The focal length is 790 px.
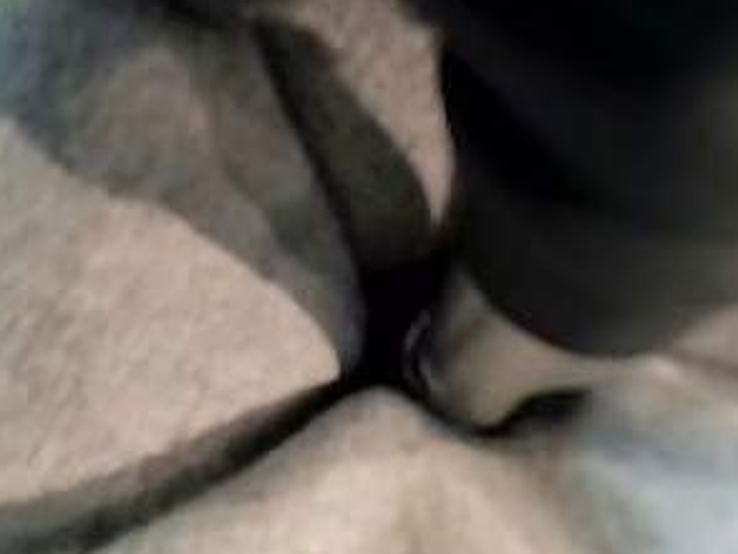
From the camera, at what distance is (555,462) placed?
0.085 m

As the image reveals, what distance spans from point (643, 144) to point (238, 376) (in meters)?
0.043

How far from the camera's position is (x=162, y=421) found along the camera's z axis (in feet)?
0.244

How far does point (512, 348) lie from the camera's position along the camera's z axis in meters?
0.081

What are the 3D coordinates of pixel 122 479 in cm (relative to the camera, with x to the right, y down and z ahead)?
(-2.3, 1.9, 7.4)

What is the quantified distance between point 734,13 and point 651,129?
0.41 inches

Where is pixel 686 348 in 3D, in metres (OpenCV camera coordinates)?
(0.035, 0.008, 0.088)

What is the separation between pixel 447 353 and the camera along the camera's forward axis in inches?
3.30

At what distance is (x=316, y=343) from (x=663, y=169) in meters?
0.038

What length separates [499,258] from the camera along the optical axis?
0.252 feet

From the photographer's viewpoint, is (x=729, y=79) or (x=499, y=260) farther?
(x=499, y=260)

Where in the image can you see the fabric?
(175, 502)

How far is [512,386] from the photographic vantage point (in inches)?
3.30

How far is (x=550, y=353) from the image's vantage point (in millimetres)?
81

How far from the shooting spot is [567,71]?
61 millimetres

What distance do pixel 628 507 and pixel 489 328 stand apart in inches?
0.96
